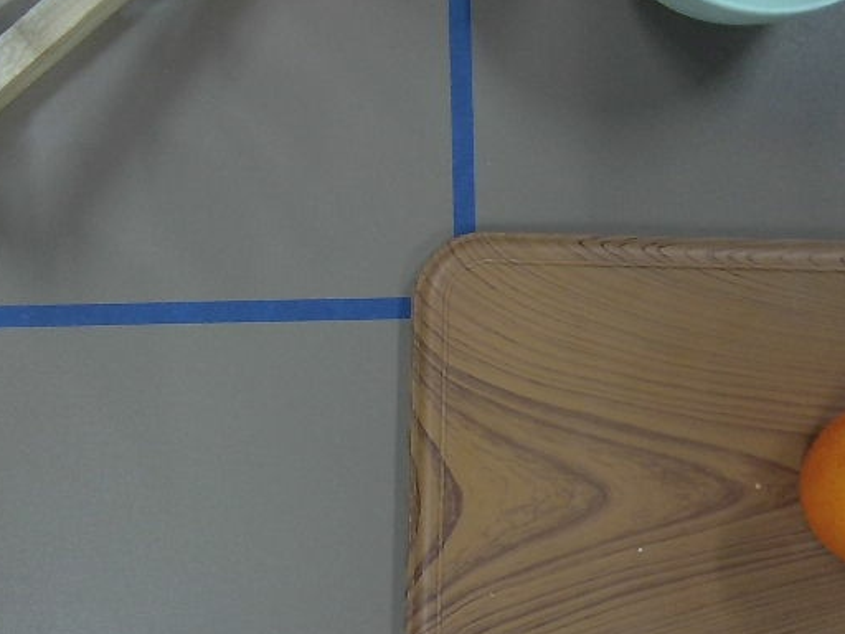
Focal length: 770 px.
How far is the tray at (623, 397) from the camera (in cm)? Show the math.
Real size ≈ 16.8 cm
Opposite edges: (413, 470), (796, 470)
Size in the image = 796 - 413 = 383 px
Distance = focal length * real size / size in the image = 770 * 16.8 / 383 = 33.8 cm
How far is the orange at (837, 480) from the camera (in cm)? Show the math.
Real size ≈ 5.5 cm
Opposite edges: (837, 418), (837, 555)
Size in the image = 555 - 418 = 137 px
Distance = focal length * real size / size in the image = 770 * 5.5 / 137 = 30.9 cm
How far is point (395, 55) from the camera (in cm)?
35.1
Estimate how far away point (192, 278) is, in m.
0.351
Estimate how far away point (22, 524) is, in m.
0.351
